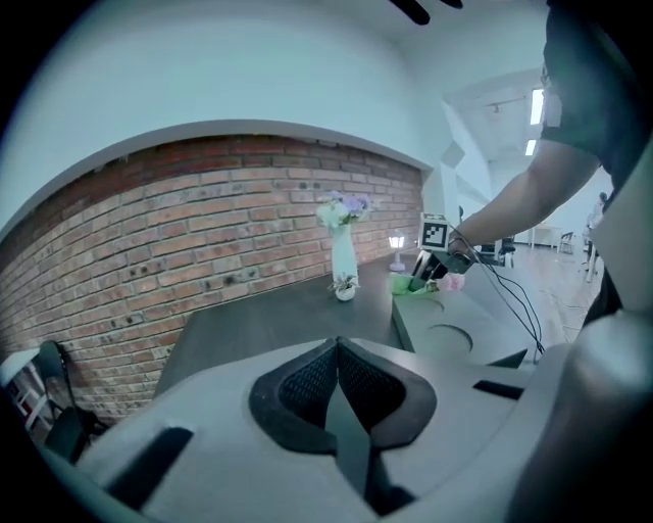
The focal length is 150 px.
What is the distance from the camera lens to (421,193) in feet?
3.899

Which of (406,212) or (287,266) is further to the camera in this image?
(406,212)

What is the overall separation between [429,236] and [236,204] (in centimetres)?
65.4

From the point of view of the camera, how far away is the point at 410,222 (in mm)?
1125

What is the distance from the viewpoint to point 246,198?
551mm

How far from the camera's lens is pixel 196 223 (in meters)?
0.466

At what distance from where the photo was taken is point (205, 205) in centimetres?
47.4

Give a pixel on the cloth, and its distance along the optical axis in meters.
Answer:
(399,283), 0.378 meters

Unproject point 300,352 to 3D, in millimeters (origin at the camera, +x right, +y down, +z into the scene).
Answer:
(-18, 54, 83)

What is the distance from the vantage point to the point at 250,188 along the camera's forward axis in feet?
1.810

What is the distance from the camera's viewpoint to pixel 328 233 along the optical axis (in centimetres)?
76.3

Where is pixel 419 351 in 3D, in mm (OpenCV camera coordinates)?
(130, 131, 189)

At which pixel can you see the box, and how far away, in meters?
(459,332), 0.201 meters

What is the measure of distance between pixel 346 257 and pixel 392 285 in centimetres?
20.6

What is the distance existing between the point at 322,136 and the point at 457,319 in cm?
82.1

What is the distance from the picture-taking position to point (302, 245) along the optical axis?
2.306ft

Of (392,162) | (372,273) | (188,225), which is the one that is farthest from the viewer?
(392,162)

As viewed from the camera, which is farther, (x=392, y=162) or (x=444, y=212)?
(x=444, y=212)

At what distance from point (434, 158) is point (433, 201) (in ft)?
1.206
